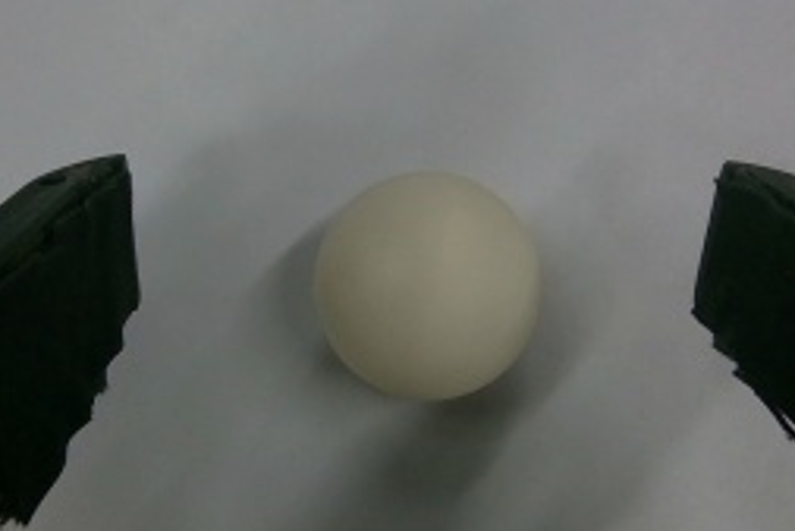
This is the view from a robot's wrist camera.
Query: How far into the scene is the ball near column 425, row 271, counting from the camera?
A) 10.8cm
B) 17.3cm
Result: A) 10.8cm
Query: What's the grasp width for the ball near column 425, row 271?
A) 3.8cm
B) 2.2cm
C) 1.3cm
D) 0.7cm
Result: A) 3.8cm
